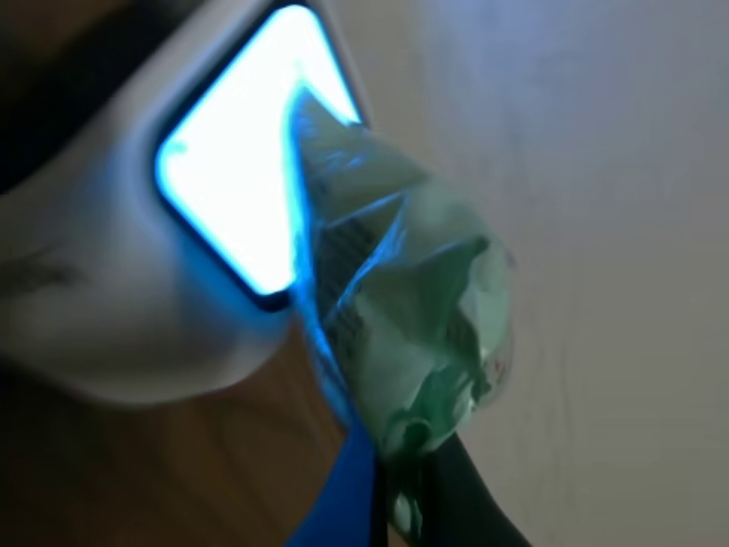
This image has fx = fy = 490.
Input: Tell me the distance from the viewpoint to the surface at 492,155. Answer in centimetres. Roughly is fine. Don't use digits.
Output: twenty-four centimetres
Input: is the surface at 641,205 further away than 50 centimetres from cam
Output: no
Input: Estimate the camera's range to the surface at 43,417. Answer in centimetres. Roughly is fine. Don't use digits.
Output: sixteen centimetres
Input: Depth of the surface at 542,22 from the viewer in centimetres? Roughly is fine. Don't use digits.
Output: twenty centimetres
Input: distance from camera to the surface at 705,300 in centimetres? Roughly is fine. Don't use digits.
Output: twenty-nine centimetres
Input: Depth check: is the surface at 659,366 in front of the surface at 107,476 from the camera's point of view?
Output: no
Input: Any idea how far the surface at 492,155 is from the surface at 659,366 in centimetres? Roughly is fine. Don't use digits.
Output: twenty-one centimetres
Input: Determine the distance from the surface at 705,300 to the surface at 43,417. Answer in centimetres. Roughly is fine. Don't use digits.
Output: thirty-four centimetres
